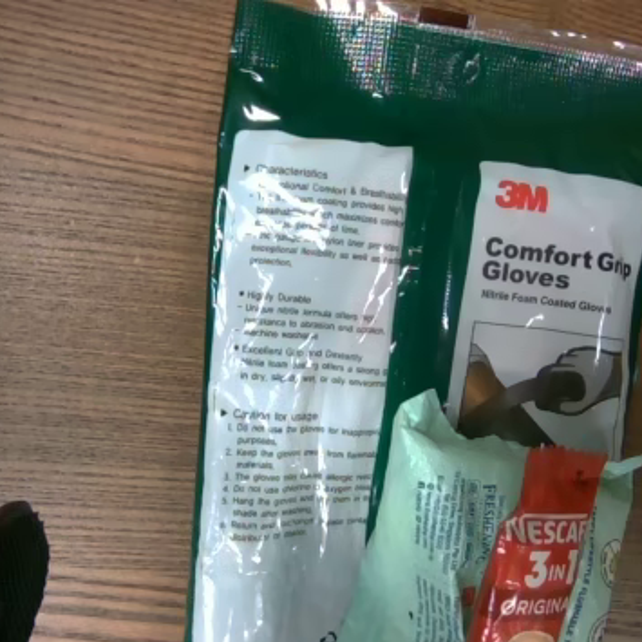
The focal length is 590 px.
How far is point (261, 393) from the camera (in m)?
0.17
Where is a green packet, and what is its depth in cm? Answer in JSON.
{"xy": [445, 138], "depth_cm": 17.1}
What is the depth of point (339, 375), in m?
0.17
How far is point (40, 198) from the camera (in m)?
0.17
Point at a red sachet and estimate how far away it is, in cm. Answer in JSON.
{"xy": [525, 590], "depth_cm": 13.1}
